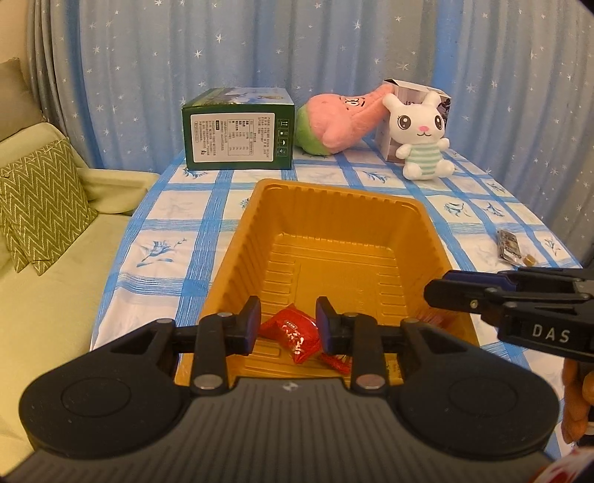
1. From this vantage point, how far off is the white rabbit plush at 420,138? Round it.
It's about 48 cm away.
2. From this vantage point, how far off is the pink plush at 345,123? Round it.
It's about 52 cm away.
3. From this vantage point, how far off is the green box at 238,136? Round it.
It's about 47 cm away.
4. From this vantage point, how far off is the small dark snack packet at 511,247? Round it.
It's about 34 cm away.
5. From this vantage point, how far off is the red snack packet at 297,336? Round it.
It's about 21 cm away.
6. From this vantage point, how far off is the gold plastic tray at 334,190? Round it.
It's about 34 cm away.
